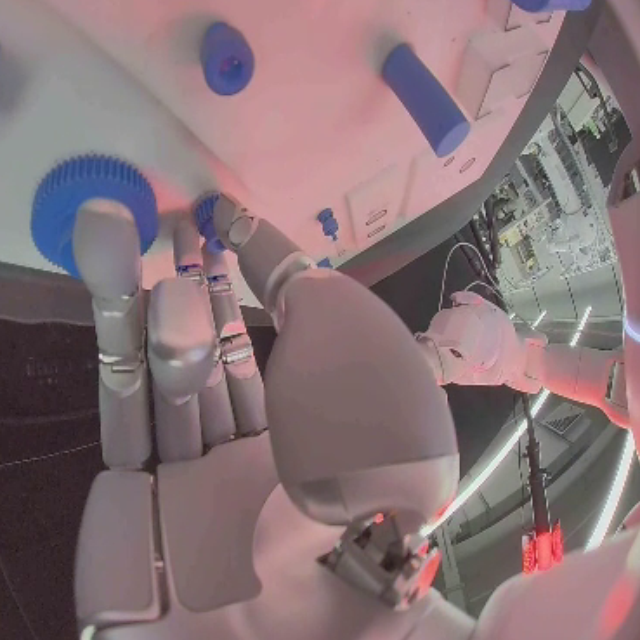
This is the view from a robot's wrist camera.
Prompt: Distance, the blue gear seen at column 92, row 181 to pixel column 285, row 208?
Response: 12.0 cm

Prompt: I need to know which is nearer the camera, pixel column 372, row 255 or the blue gear seen at column 92, row 181.
Response: the blue gear seen at column 92, row 181

Prompt: depth of pixel column 285, row 208
Response: 15.4 cm

Prompt: So how far away from us is pixel column 212, row 167 in this picture?
Response: 9.5 cm

Prompt: What's the distance to pixel column 250, row 110 from the camera position?
Response: 7.2 cm

Prompt: Calculate the distance from pixel column 372, row 255 to pixel column 399, row 89.
Response: 33.0 cm

Prompt: Say whether pixel column 399, row 89 sits closer to the lens than pixel column 404, row 137 does. (Y/N)
Response: Y

Prompt: distance camera pixel column 344, row 188
Response: 16.7 cm

